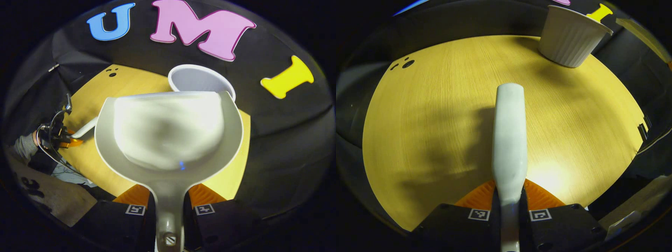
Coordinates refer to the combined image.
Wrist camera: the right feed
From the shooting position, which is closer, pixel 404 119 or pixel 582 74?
pixel 404 119

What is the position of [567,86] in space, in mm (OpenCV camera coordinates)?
(172, -121, 277)

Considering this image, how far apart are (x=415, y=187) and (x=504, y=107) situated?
0.713ft

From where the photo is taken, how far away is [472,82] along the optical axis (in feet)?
0.81

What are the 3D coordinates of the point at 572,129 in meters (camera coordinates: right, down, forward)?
(0.141, 0.009, 0.222)

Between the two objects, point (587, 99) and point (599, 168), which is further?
point (587, 99)

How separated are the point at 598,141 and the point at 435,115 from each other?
355mm

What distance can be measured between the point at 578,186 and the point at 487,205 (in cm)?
19.4

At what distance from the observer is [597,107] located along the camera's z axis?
0.26 meters

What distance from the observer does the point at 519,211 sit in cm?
8.4

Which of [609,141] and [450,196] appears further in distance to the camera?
[609,141]

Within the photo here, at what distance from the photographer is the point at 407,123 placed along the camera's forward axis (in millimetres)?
186

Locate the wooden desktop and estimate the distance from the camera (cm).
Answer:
(425, 130), 18.6 cm

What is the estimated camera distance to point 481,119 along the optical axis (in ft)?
0.70

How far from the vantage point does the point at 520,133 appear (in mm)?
121

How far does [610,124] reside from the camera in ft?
0.79

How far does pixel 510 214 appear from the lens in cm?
8.5

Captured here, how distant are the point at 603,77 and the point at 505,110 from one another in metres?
0.50

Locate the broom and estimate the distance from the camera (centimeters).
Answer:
(510, 138), 11.7 centimeters
